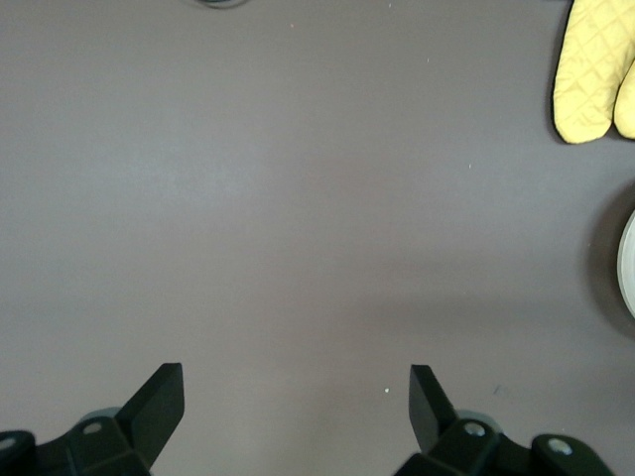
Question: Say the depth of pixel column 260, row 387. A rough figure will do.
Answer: 64 cm

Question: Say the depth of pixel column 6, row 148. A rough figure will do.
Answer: 60 cm

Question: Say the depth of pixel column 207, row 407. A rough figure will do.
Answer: 64 cm

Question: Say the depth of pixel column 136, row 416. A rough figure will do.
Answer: 11 cm

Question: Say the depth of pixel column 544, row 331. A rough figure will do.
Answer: 64 cm

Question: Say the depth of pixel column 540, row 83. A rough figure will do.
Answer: 61 cm

